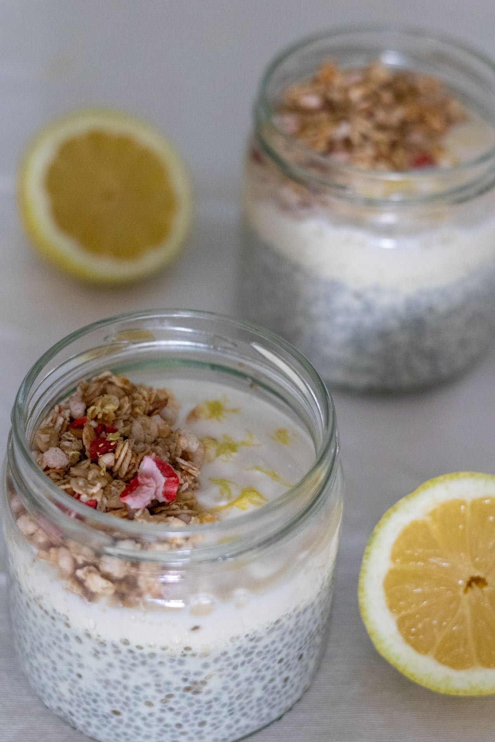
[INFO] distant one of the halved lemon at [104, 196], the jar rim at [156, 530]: the halved lemon
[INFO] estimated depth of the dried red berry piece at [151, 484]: 334 mm
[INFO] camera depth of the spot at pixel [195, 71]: 565 mm
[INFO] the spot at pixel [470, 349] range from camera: 476 mm
